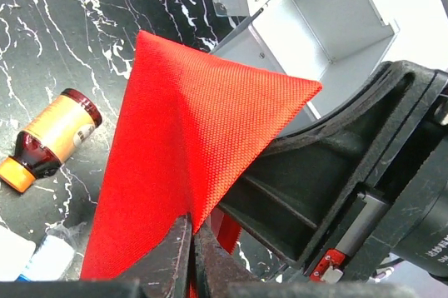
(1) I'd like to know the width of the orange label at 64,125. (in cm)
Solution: It's about 4.7 cm across.
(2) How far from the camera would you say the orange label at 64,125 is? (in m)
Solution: Looks like 0.282 m.
